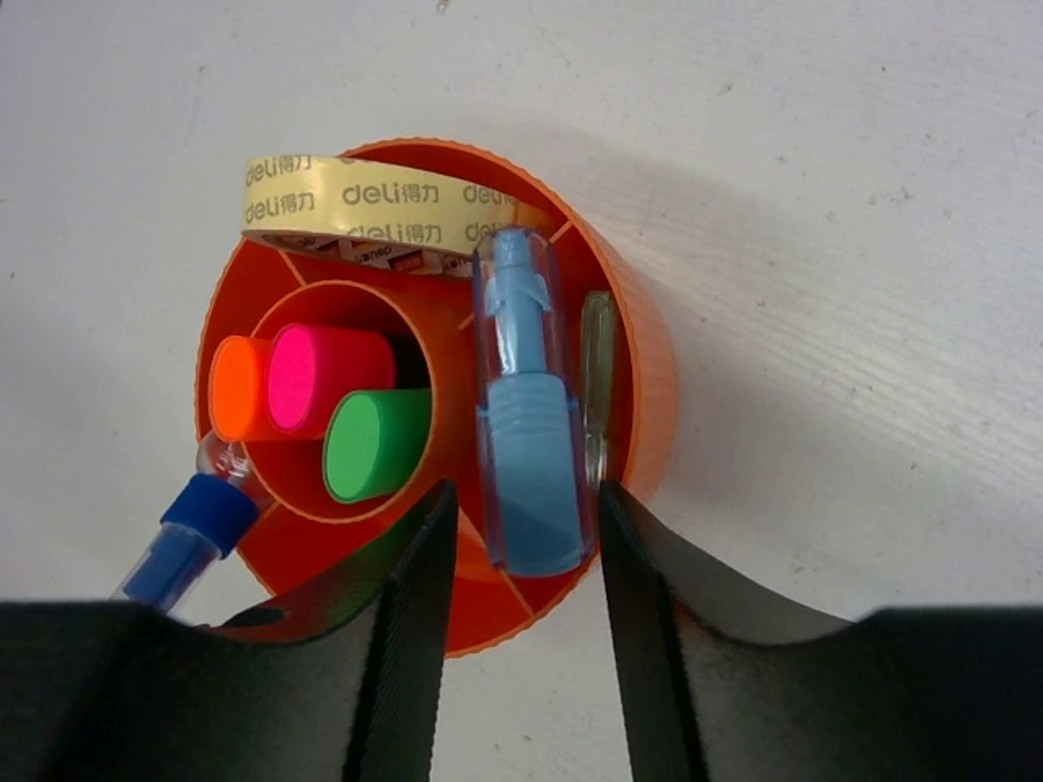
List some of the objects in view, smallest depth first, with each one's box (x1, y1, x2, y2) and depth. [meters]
- green marker: [323, 389, 432, 503]; 0.140 m
- pink marker: [267, 323, 396, 440]; 0.145 m
- yellow tape roll: [241, 155, 552, 274]; 0.148 m
- orange marker: [209, 336, 285, 443]; 0.153 m
- orange round organizer: [196, 138, 676, 657]; 0.211 m

